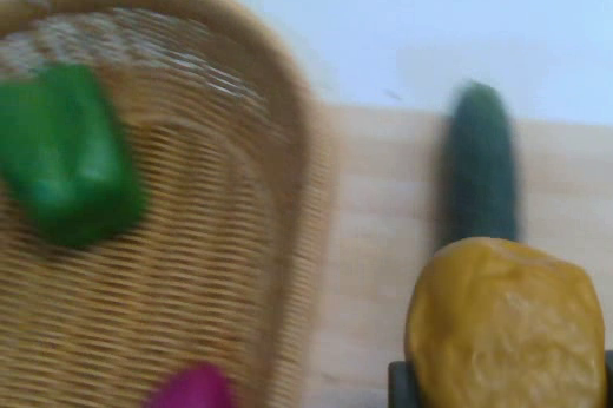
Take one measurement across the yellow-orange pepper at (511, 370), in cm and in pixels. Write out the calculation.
Physical size ≈ 4.4 cm
Edges: (416, 374), (604, 367)
Apparent size = √((604 - 416)² + (374 - 367)²) = 188 px
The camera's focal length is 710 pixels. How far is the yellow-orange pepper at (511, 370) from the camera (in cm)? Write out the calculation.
Distance = focal length · physical size / apparent size = 710 · 4.4 / 188 = 16.6 cm
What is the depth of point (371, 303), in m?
0.366
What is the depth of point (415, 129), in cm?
40.8
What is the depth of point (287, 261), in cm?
37.1
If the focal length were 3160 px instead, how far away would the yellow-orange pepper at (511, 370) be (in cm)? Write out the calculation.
Distance = focal length · physical size / apparent size = 3160 · 4.4 / 188 = 74.0 cm
